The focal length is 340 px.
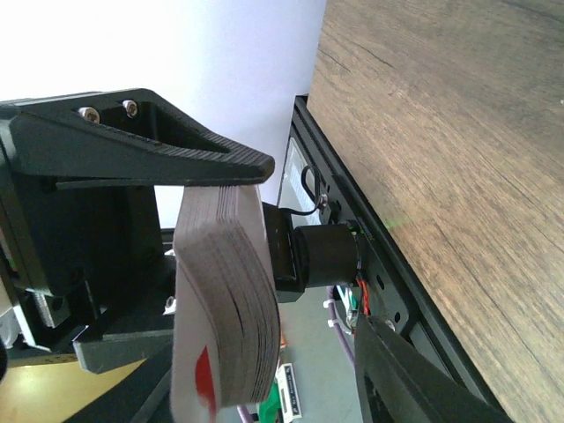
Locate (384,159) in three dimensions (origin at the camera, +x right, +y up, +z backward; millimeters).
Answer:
(94, 47, -311)

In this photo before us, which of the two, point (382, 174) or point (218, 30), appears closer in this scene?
point (382, 174)

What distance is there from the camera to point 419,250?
0.881ft

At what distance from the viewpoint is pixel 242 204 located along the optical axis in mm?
98

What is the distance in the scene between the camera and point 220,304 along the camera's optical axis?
0.086m

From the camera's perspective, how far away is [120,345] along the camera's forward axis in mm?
136

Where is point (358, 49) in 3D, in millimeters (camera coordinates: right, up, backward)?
(80, 165, -349)

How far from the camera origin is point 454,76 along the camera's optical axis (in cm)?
22.6

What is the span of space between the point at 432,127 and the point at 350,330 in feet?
0.789

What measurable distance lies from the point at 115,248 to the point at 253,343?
0.310 feet

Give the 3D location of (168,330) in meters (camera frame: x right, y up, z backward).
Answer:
(-0.044, -0.048, -0.136)

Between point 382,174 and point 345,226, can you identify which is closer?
point 382,174

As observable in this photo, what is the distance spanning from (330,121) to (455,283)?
25.5cm

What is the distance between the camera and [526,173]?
0.179 meters

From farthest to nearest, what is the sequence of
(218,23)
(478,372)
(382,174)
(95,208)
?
(218,23)
(382,174)
(478,372)
(95,208)

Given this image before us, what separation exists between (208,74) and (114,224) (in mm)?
410

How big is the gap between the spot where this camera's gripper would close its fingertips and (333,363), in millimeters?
388

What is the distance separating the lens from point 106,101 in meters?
0.126

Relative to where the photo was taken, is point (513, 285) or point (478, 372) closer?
point (513, 285)

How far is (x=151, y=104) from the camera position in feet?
0.458

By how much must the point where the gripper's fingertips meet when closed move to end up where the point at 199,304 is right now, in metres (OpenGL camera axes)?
(-0.021, 0.012, 0.011)

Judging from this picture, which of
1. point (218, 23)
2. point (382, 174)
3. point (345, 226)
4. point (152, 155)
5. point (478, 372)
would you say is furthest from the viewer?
point (218, 23)

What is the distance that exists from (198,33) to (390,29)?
28.2 cm

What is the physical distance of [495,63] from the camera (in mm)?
195

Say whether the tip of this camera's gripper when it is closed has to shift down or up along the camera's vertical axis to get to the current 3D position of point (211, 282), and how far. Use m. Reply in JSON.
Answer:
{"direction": "up", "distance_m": 0.017}

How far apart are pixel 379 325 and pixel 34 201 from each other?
115 mm

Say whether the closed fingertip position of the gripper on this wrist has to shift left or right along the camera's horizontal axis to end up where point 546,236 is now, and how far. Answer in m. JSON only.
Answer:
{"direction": "right", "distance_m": 0.132}
